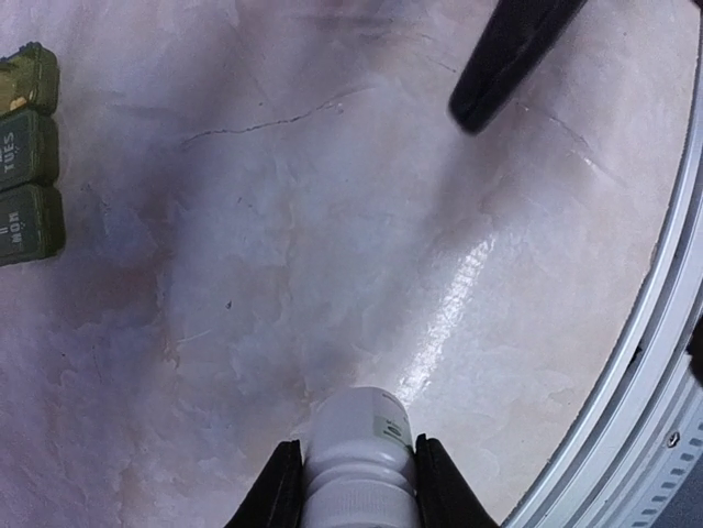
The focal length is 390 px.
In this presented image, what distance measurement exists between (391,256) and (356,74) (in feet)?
0.221

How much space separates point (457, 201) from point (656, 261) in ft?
0.341

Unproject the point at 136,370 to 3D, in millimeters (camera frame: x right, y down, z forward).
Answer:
(-91, 45, 143)

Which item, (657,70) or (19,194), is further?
(657,70)

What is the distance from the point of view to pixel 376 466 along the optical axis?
0.247 ft

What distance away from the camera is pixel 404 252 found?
138 mm

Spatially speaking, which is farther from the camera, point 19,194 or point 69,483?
point 69,483

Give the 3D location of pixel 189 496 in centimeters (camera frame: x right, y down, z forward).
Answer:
(-7.9, 11.2, 15.3)

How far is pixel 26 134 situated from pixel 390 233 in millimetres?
144

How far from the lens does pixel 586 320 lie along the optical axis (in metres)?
0.144

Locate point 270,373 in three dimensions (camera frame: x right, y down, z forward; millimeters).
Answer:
(-31, 42, 144)

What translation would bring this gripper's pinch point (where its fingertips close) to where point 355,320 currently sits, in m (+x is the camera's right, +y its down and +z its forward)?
(0.000, -0.030, 0.047)

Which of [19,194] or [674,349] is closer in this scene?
[19,194]

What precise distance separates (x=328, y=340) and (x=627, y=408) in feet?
0.502

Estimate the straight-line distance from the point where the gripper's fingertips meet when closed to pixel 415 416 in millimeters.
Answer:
60

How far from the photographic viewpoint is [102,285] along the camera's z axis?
0.451ft

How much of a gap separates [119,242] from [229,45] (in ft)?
0.287

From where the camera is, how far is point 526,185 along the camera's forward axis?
0.443 ft

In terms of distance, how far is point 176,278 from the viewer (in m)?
0.138

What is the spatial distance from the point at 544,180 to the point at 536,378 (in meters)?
0.081

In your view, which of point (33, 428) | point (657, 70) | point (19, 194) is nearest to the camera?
point (19, 194)

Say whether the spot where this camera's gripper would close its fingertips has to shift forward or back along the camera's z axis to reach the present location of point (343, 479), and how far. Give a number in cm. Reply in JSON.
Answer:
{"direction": "back", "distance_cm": 2.2}

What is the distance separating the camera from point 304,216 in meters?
0.135

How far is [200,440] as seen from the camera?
0.148 meters

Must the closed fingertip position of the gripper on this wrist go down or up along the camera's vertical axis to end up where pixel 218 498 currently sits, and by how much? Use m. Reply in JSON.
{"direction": "down", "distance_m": 0.060}

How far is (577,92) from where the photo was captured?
13.0 cm

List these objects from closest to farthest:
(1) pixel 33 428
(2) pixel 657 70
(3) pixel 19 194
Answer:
(3) pixel 19 194 < (2) pixel 657 70 < (1) pixel 33 428
